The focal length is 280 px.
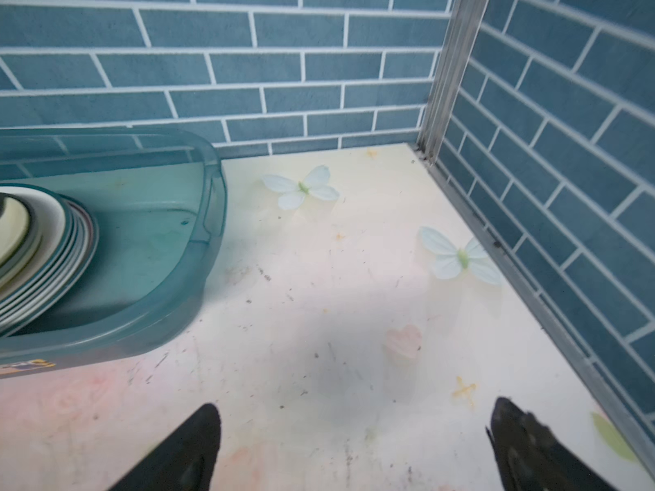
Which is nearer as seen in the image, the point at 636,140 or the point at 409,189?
the point at 636,140

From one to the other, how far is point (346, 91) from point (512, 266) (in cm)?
34.5

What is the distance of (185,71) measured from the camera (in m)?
0.40

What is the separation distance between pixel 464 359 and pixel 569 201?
241mm

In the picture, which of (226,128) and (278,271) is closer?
(278,271)

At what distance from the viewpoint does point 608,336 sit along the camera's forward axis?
297 mm

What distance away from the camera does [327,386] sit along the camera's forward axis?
249mm

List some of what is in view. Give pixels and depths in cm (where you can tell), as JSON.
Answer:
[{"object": "bin", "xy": [189, 276], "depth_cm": 22.2}, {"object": "stacked plates", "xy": [15, 264]}]

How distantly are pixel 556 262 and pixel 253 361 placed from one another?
399 mm

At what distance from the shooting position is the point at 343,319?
0.29 m

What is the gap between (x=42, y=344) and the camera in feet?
0.61

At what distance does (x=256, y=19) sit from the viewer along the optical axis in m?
0.37

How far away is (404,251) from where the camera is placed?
35.2 cm

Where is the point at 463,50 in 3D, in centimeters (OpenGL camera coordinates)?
(21.4, 28.3, -42.5)

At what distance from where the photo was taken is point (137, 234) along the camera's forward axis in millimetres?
353

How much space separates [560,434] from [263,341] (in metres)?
0.28

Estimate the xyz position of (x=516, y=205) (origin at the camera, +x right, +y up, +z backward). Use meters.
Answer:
(0.294, 0.058, -0.409)

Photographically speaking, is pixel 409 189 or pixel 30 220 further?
pixel 409 189
